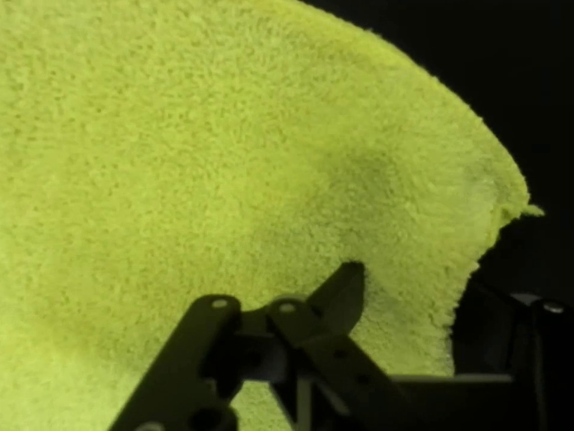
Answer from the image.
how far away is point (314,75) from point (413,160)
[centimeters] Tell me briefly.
distance from point (413,160) to point (314,75) is roughly 4.1 centimetres
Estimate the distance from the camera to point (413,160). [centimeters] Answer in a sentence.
As far as I can tell, point (413,160) is 13.6 centimetres from the camera.
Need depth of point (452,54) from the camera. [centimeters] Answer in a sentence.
Relative to the camera, point (452,54) sits at a depth of 12.9 centimetres.
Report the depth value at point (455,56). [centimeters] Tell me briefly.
Point (455,56) has a depth from the camera of 12.9 centimetres.
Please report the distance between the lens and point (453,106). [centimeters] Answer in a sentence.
Seen from the camera, point (453,106) lies at a depth of 13.1 centimetres.
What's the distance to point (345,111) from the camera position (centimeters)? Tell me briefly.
Point (345,111) has a depth from the camera of 13.6 centimetres.
